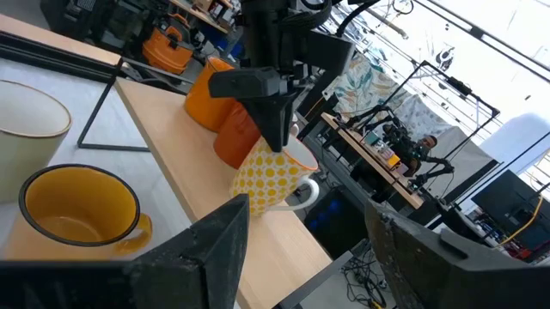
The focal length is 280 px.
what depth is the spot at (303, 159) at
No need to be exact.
Approximately 15in
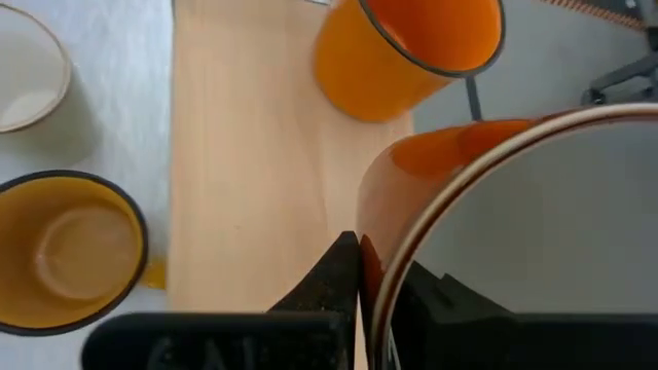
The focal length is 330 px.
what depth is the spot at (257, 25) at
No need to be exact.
Approximately 10in
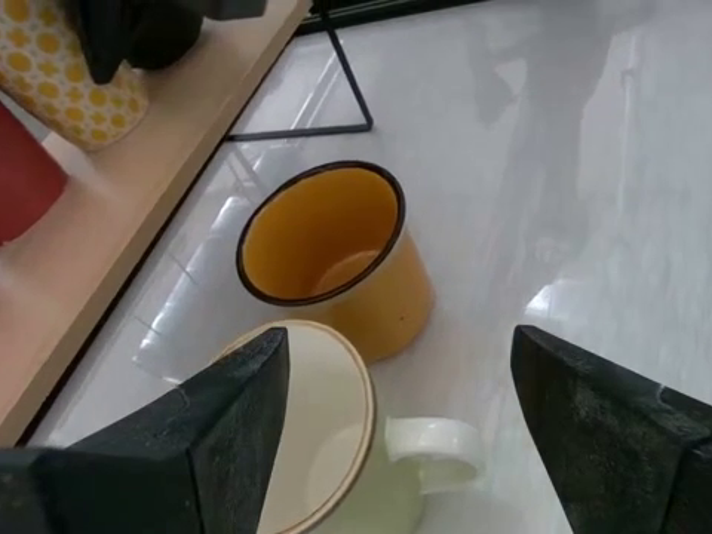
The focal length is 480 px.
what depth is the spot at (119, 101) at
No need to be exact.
Approximately 14in
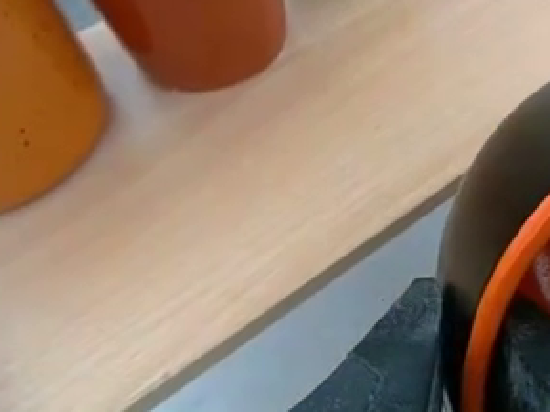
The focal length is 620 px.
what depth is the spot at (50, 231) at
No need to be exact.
Approximately 11in
